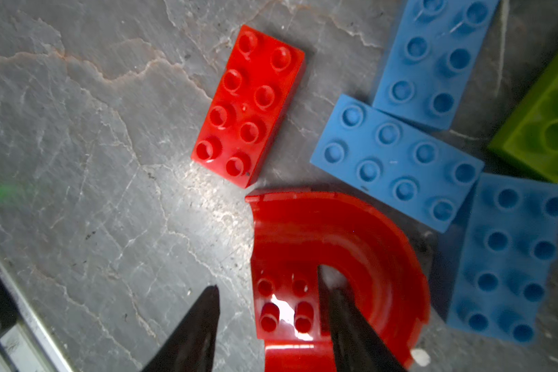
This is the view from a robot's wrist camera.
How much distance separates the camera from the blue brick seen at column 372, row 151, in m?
approximately 0.098 meters

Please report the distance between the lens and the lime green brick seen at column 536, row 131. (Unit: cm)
approximately 9.3 centimeters

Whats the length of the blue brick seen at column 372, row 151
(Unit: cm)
approximately 6.3 centimeters

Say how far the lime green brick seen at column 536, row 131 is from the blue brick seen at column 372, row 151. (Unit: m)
approximately 0.065 meters

